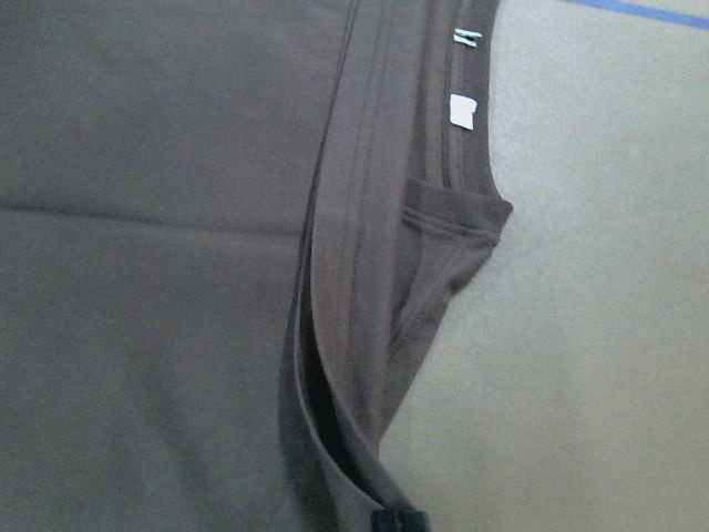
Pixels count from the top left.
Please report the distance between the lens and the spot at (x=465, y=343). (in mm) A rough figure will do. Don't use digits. Two hundred twelve millimetres.
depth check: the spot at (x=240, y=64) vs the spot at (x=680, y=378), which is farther The spot at (x=240, y=64).
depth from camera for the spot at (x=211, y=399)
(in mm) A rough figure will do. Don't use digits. One hundred ninety millimetres.
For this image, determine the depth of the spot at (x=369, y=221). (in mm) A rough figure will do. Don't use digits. Two hundred twenty-six millimetres.
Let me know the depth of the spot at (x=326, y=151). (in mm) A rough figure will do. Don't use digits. Two hundred forty-three millimetres.
